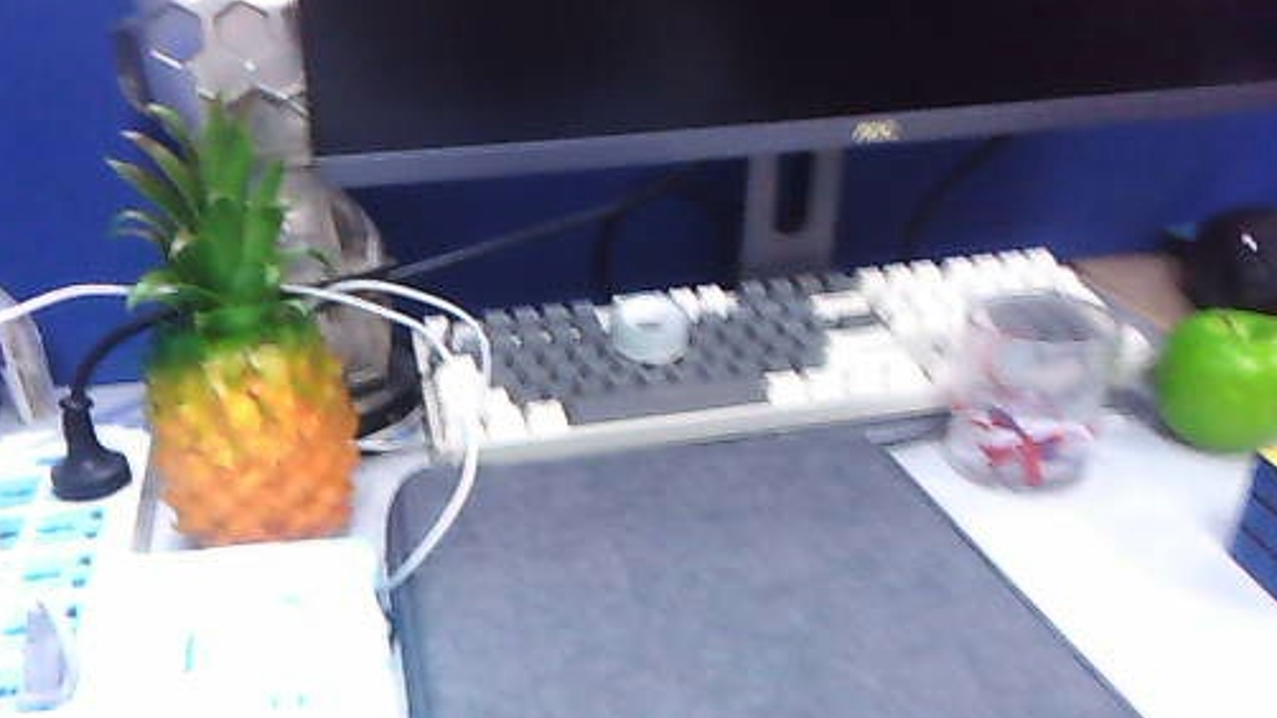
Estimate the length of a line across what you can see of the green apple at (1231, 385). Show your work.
Physical span ≈ 7.8 cm
Opposite edges: (1210, 450), (1255, 315)
Span in pixels = sqrt((1255 - 1210)^2 + (450 - 315)^2) = 142 px
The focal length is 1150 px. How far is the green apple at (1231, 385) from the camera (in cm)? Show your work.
Distance from the camera = focal length * physical span / span in pixels = 1150 * 7.8 / 142 = 63.2 cm
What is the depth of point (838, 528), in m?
0.545
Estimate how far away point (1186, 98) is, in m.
0.666
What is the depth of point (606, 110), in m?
0.614
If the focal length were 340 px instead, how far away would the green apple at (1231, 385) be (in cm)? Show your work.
Distance from the camera = focal length * physical span / span in pixels = 340 * 7.8 / 142 = 18.7 cm
